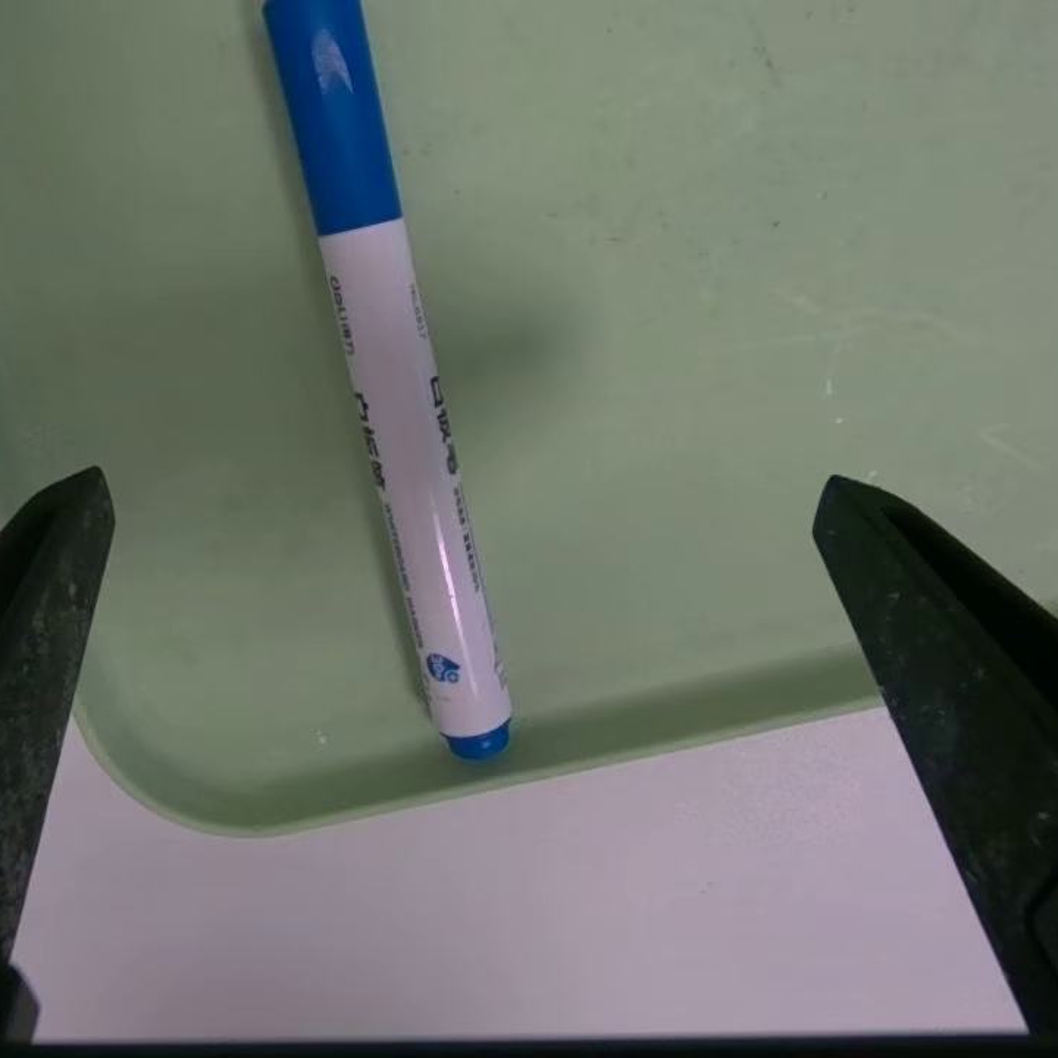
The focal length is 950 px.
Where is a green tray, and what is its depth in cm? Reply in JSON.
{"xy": [892, 244], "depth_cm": 17.3}
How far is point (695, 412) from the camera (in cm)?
18.4
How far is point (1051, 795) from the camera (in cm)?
7.9
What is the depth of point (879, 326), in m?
0.178
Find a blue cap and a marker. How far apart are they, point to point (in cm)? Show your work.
Blue cap: pixel (350, 174), depth ~ 15.8 cm
Marker: pixel (415, 453), depth ~ 17.3 cm
Gap across the image ~ 4.7 cm
Depth gap = 17.3 - 15.8 = 1.5 cm
Total distance = sqrt(gap across the image**2 + depth gap**2) = sqrt(4.7**2 + 1.5**2) = 4.9 cm
